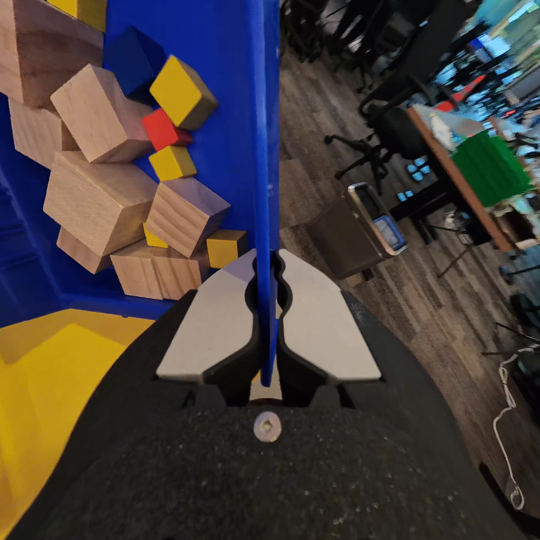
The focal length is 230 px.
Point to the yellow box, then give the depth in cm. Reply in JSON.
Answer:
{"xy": [44, 380], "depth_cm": 20.7}

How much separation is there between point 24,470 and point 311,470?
273 millimetres

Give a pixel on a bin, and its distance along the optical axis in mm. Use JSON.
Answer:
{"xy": [365, 231], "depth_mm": 1142}

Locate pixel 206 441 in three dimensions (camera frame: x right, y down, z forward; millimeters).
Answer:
(-13, 36, 47)

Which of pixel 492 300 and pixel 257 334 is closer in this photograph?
pixel 257 334

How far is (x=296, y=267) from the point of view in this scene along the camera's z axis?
0.357 feet

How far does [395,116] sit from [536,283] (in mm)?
3433

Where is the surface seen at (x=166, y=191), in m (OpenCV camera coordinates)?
(-0.068, -0.051, 0.148)

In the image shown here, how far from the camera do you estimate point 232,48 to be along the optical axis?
13.6cm

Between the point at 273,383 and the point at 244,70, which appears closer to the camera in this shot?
the point at 244,70

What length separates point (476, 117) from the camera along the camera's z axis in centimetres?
461.3

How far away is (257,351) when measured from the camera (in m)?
0.076

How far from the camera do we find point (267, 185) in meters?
0.092

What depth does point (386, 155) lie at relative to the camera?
177.5 cm

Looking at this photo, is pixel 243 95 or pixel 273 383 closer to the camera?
pixel 243 95

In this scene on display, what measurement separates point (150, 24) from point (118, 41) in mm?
25

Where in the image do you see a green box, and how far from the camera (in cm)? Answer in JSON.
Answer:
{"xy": [490, 175], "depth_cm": 88.8}

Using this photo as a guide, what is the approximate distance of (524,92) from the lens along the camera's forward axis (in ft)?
5.816

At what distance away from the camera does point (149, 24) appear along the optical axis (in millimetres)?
140

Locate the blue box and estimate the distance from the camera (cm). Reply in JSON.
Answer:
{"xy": [227, 87], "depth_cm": 14.4}

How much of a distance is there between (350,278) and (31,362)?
1462 millimetres
